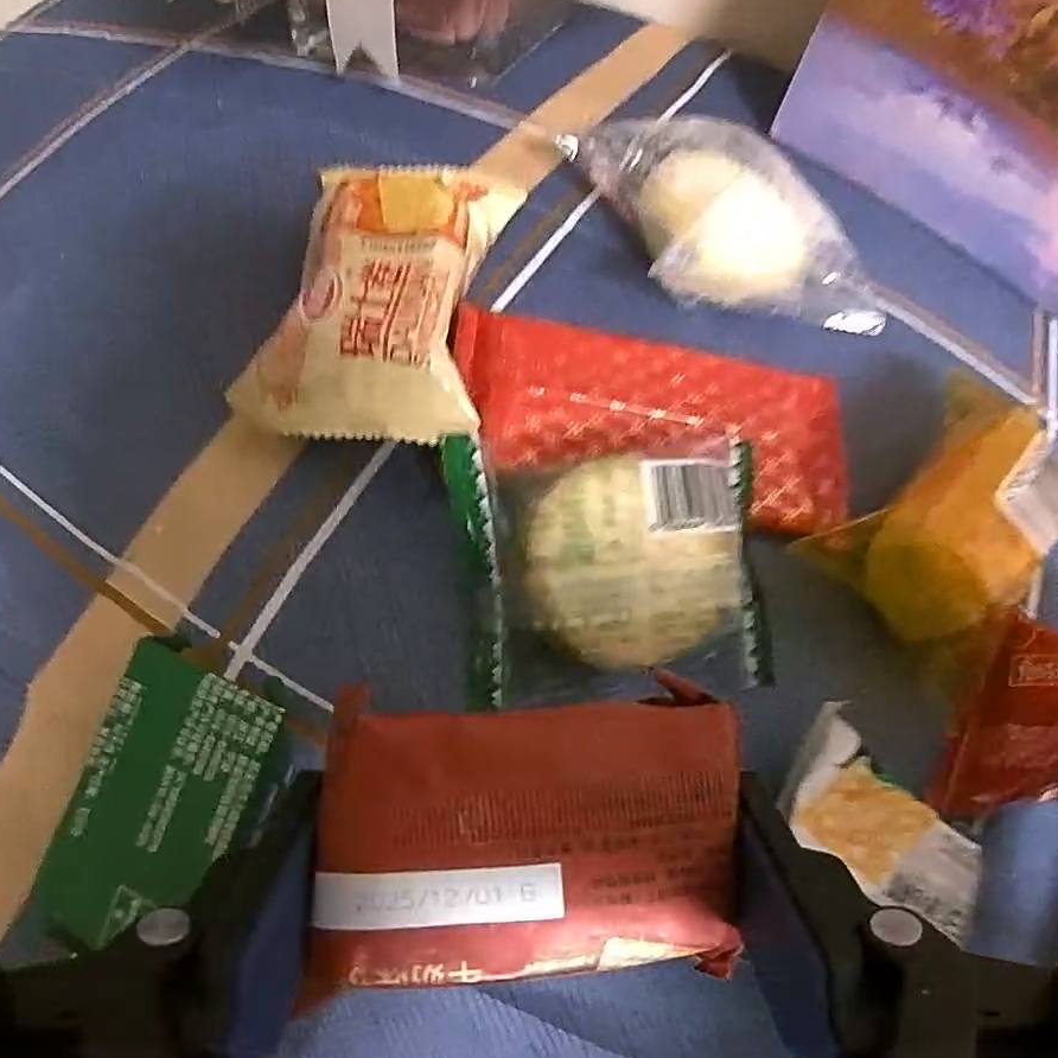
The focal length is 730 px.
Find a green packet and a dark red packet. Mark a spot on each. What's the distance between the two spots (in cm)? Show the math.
Green packet: pixel (613, 562), depth ≈ 16.4 cm
Dark red packet: pixel (580, 830), depth ≈ 9.7 cm
Offset across the image ≈ 4.2 cm
Depth offset = 16.4 - 9.7 = 6.7 cm
Distance = √(offset across the image² + depth offset²) = √(4.2² + 6.7²) = 7.9 cm
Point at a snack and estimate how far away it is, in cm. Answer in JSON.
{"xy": [356, 359], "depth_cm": 16.7}
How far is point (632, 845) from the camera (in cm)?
9.7
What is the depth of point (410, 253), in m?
0.178
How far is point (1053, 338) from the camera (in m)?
0.252
